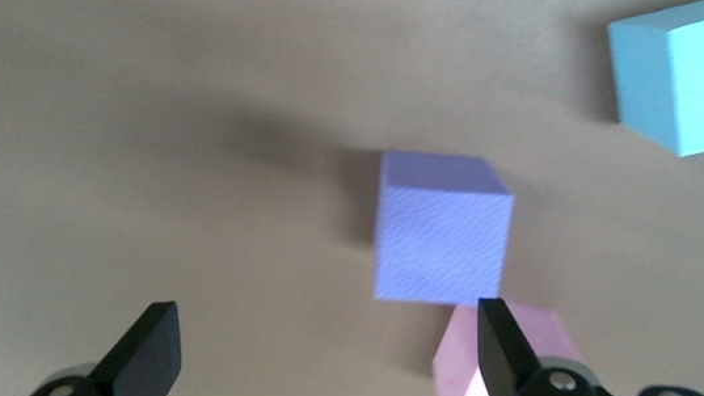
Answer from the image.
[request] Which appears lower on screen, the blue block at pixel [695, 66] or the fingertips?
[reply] the fingertips
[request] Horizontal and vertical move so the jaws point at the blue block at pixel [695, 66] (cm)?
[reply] 15.8 to the right and 7.8 up
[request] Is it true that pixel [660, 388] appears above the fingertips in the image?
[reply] no
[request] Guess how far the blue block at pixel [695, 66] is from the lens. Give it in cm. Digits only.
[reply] 22.1
